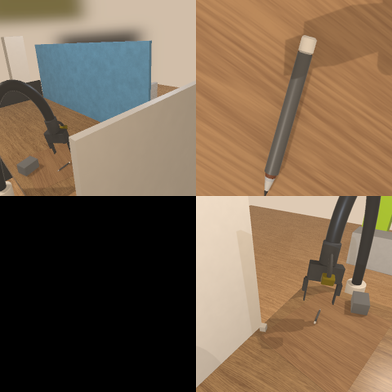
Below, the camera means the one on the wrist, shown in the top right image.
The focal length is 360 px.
Is the pen at column 288, row 110 less than 5 in from the camera? (yes/no) no
depth from camera for the point at column 250, row 78
[inches] Leave out the unit. 7
Is the point at column 293, row 122 out past 20 in from the camera? (yes/no) no
How far away from the viewer does the point at column 284, row 33 sit in inches? Leave out the unit. 7
Camera distance of the point at column 342, row 27 in inches? Leave out the unit. 7
i need the depth for the point at column 272, row 143
[inches] Leave out the unit. 8
I want to know how far the point at column 246, row 25 is from the camera. [inches] Leave out the unit. 7
